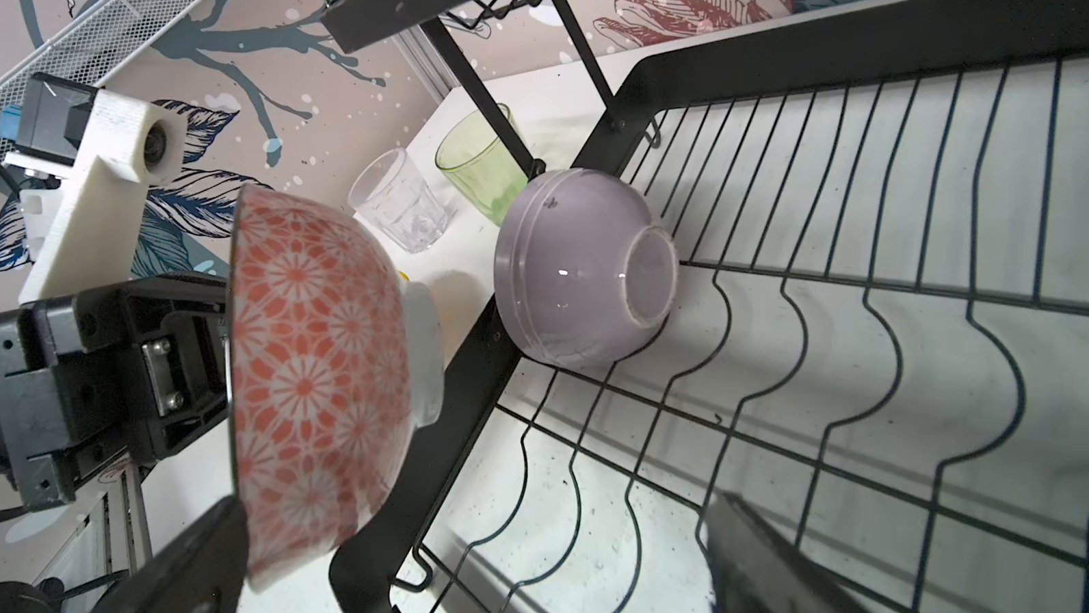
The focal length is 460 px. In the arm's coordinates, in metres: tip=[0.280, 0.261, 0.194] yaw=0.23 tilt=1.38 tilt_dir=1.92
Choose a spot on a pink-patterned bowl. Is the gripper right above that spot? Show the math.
Pink-patterned bowl: pixel (319, 338)
Spot straight below the gripper: below the picture
Gap right in the picture ≈ -0.026 m
Gap up in the picture ≈ 0.036 m
Picture right, in the arm's axes = (cos(yaw), sin(yaw)) = (cos(0.23), sin(0.23)) = (0.974, 0.228)
Picture up, in the arm's axes = (-sin(yaw), cos(yaw)) = (-0.228, 0.974)
Move = gap right × picture right + gap up × picture up = -0.026 × (0.974, 0.228) + 0.036 × (-0.228, 0.974) = (-0.034, 0.029) m
Target = tip + move = (0.280, 0.261) + (-0.034, 0.029) = (0.246, 0.290) m
Length of the move = √((-0.034)² + 0.029²) = 0.045 m
Lined up (within 0.02 m)? 0.045 ≥ 0.02, so no
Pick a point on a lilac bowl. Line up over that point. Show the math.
Lilac bowl: pixel (583, 252)
Spot straight below the gripper: below the picture
Gap right in the picture ≈ 0.021 m
Gap up in the picture ≈ 0.138 m
Picture right, in the arm's axes = (cos(yaw), sin(yaw)) = (cos(0.23), sin(0.23)) = (0.974, 0.228)
Picture up, in the arm's axes = (-sin(yaw), cos(yaw)) = (-0.228, 0.974)
Move = gap right × picture right + gap up × picture up = 0.021 × (0.974, 0.228) + 0.138 × (-0.228, 0.974) = (-0.011, 0.139) m
Target = tip + move = (0.280, 0.261) + (-0.011, 0.139) = (0.269, 0.400) m
Length of the move = √((-0.011)² + 0.139²) = 0.139 m
Lined up before moving (within 0.02 m)? 0.139 ≥ 0.02, so no
